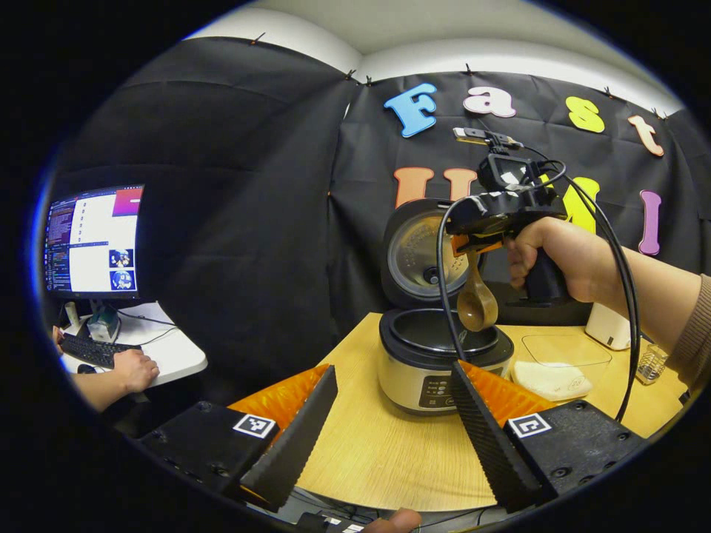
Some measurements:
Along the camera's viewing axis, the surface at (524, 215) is 7in out.
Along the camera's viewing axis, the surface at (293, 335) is 35in out.
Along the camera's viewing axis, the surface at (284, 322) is 34in out.
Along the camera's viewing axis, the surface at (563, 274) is 6in out.
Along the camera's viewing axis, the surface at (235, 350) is 31in out.
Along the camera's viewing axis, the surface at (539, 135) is 20in out.
